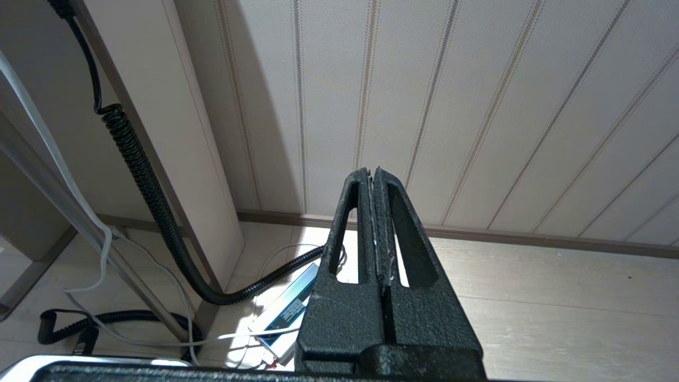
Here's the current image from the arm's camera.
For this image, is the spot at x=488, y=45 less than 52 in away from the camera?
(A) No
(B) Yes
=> (B) Yes
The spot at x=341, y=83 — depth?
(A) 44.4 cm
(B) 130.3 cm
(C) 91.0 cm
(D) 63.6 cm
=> (D) 63.6 cm
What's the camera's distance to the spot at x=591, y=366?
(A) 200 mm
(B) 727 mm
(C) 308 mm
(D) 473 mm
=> (B) 727 mm
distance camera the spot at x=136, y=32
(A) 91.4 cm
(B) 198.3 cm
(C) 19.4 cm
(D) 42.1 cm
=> (D) 42.1 cm
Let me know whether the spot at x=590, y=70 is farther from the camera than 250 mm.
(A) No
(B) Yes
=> (B) Yes
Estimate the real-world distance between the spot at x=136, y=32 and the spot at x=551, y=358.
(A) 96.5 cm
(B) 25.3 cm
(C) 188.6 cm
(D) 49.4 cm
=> (A) 96.5 cm
